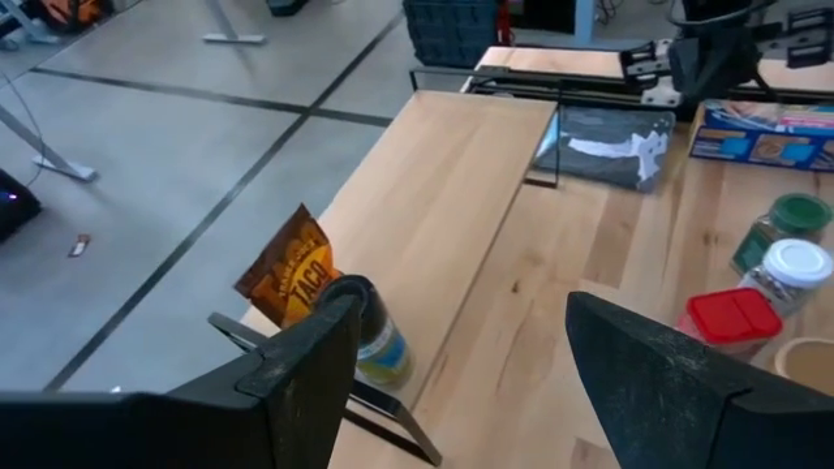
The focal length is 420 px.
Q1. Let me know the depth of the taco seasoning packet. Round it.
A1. 12 in.

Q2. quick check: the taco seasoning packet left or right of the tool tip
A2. Left.

